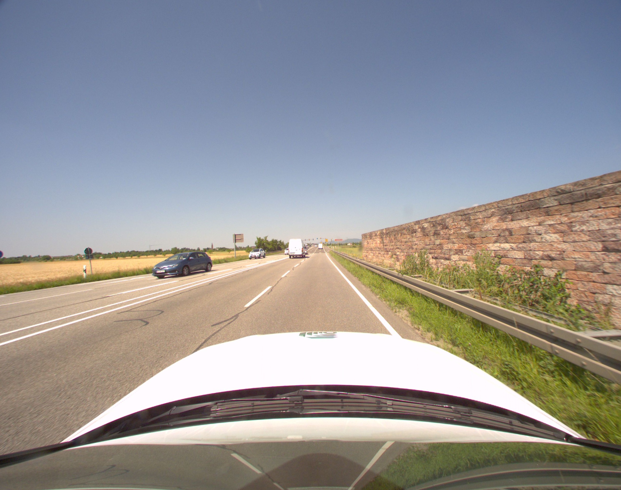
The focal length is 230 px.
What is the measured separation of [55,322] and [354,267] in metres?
11.7

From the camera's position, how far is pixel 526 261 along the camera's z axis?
4554mm

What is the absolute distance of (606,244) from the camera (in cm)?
331

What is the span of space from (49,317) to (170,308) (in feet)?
8.58

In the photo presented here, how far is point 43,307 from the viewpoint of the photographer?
6959 mm

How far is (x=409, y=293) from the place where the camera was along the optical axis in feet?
18.9

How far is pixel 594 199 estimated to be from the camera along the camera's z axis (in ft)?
11.3

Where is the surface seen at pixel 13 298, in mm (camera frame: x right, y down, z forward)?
(-12509, 2254, 9647)

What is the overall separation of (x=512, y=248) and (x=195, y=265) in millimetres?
15553

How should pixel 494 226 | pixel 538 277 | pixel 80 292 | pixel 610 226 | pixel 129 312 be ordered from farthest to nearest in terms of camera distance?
pixel 80 292, pixel 129 312, pixel 494 226, pixel 538 277, pixel 610 226

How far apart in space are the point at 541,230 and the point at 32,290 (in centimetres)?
2094

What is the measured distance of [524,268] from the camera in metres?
4.51

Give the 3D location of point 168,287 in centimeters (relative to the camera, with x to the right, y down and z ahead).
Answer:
(-606, 179, 963)

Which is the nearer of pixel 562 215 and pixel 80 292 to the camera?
pixel 562 215

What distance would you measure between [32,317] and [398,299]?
9.15 meters

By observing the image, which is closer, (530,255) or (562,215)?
(562,215)

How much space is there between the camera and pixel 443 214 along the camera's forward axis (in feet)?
23.5

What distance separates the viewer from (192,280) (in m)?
11.8

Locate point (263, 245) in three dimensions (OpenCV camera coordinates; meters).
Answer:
(-16.28, 0.45, 73.13)

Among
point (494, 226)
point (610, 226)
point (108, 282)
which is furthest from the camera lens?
point (108, 282)

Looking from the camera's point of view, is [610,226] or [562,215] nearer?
[610,226]

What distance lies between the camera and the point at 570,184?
373 centimetres

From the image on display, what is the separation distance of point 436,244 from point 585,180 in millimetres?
4299
